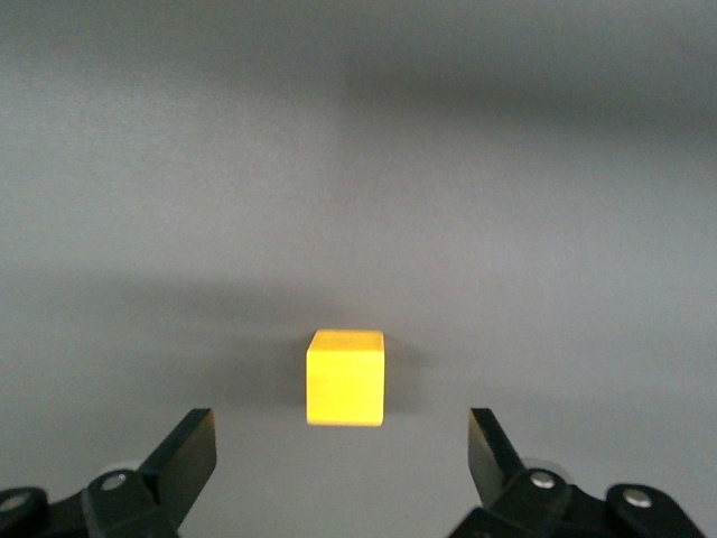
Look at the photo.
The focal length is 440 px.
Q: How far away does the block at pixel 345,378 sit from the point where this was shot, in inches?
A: It's 10.8 in away.
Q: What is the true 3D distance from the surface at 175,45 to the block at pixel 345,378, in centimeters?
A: Looks like 25.6 cm.
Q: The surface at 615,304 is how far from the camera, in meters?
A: Roughly 0.320 m.
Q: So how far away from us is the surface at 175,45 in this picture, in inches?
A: It's about 11.8 in away.
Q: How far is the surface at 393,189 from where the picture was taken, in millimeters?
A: It's about 311 mm away.
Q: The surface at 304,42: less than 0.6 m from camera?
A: yes
